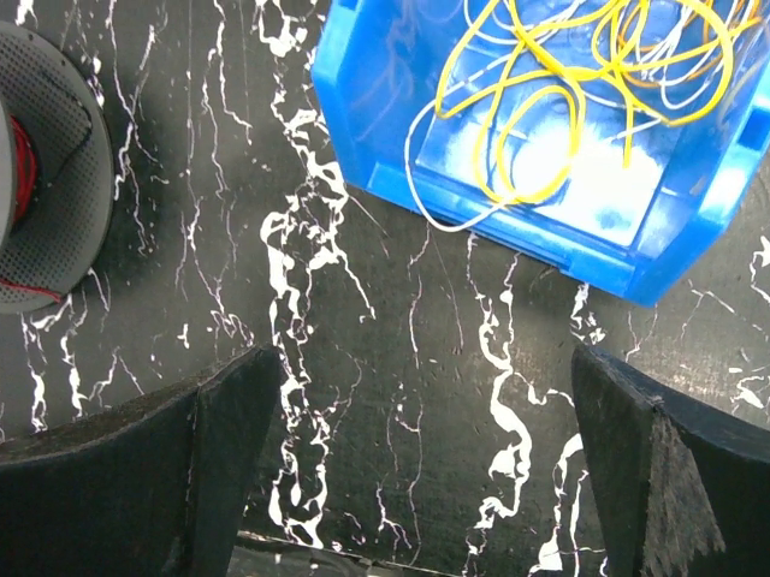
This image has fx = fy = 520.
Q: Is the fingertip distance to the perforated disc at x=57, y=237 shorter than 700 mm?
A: Yes.
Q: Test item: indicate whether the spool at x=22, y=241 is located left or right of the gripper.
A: Left.
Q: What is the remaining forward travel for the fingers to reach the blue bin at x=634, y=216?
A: 119 mm.
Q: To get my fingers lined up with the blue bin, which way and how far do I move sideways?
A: 105 mm right.
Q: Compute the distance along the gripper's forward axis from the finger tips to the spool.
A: 183 mm.
